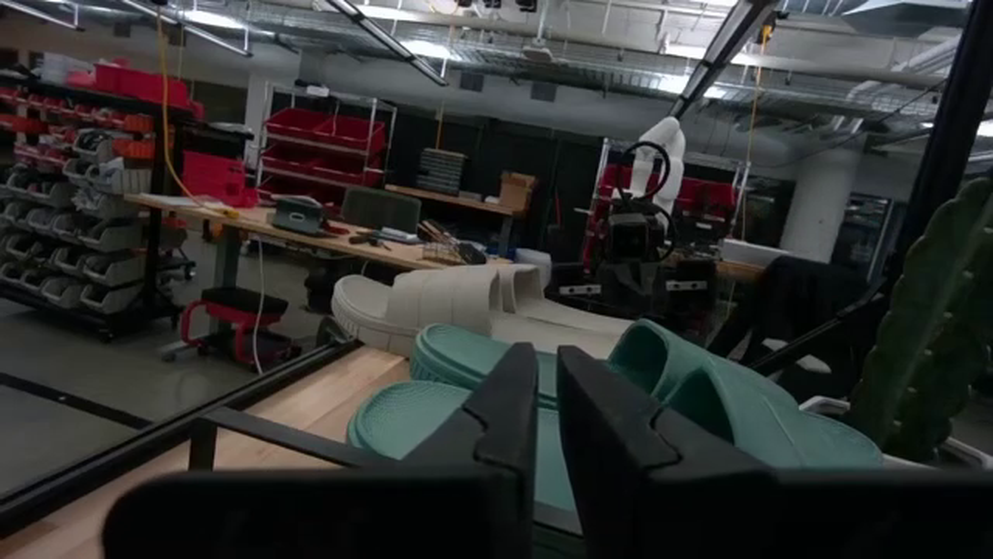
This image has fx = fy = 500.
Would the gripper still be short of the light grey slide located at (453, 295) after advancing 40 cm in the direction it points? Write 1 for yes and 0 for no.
0
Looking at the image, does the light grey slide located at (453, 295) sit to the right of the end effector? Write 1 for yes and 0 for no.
0
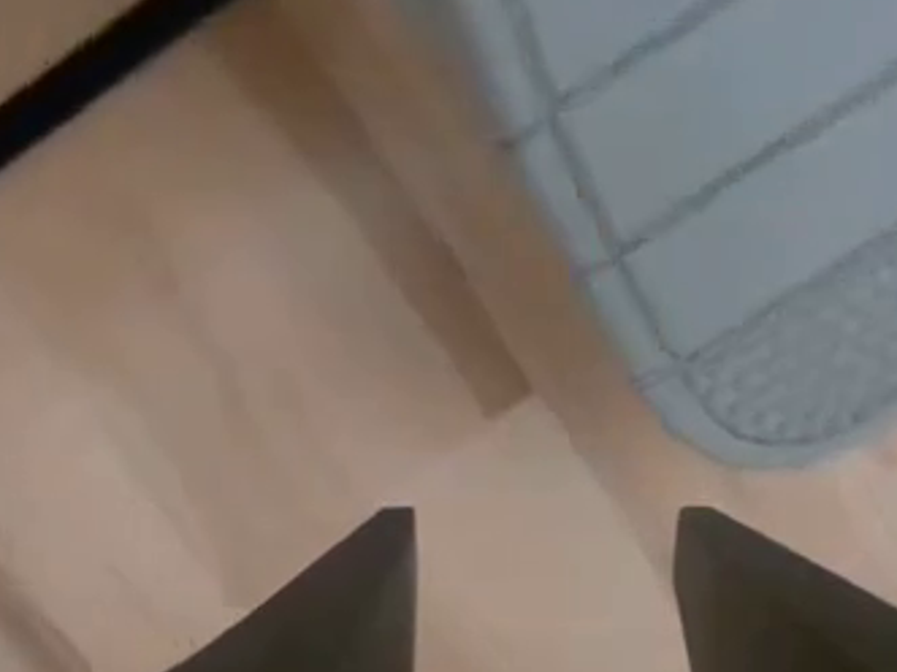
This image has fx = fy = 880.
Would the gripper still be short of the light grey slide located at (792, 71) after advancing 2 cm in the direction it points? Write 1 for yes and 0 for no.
1
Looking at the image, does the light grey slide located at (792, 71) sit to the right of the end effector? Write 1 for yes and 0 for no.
1
